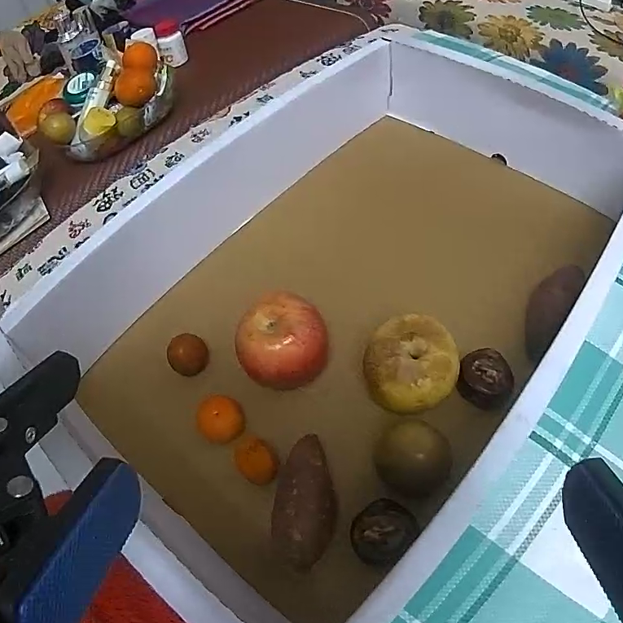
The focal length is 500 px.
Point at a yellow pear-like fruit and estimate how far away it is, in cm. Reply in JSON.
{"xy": [410, 362], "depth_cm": 31.5}
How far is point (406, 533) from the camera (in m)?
0.281
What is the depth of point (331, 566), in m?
0.292
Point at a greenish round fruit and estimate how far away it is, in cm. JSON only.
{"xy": [412, 456], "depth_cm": 29.2}
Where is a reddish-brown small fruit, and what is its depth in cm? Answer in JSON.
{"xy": [188, 354], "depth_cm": 36.0}
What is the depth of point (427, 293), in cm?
40.4
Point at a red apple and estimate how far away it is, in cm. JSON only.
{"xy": [282, 340], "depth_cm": 33.0}
